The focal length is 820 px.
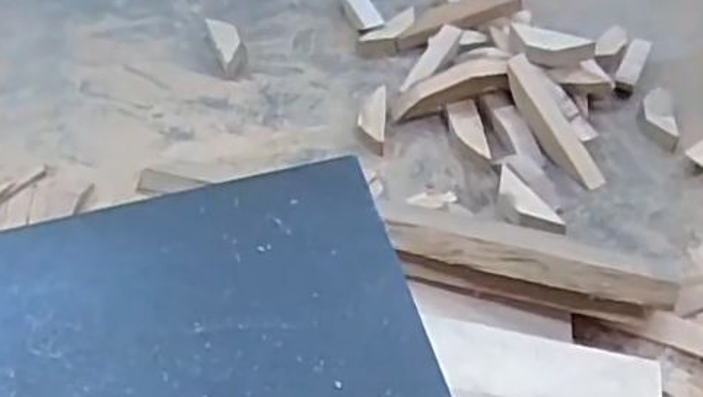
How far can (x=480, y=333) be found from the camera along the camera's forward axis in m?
1.08

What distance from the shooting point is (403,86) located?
4.955ft

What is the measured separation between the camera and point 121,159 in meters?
1.47

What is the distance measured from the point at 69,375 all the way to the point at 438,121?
1153 mm

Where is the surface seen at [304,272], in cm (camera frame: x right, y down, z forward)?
(-2.4, 3.8, 42.6)

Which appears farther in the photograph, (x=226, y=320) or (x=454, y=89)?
(x=454, y=89)

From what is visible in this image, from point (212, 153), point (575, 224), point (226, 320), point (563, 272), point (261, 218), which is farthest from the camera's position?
point (212, 153)

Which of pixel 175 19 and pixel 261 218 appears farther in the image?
pixel 175 19

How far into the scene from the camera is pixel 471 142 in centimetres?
143.9

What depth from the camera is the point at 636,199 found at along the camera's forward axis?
1.37m

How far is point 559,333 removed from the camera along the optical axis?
3.819 ft

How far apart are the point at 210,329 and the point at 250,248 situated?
5.1 cm

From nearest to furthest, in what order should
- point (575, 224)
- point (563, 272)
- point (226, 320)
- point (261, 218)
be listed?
1. point (226, 320)
2. point (261, 218)
3. point (563, 272)
4. point (575, 224)

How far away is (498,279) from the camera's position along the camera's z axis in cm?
114.6

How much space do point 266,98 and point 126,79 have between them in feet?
0.92

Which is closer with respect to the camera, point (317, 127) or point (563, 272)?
point (563, 272)

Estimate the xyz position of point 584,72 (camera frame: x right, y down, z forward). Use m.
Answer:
(0.426, -0.231, 1.494)

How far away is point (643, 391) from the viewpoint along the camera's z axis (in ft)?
3.43

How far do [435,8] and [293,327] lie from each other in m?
1.34

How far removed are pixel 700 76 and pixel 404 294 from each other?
4.339 feet

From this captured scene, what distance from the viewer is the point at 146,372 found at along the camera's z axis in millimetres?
391

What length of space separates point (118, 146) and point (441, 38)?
2.090 feet

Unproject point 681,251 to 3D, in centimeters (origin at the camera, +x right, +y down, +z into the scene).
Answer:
(52.6, 8.5, 129.9)
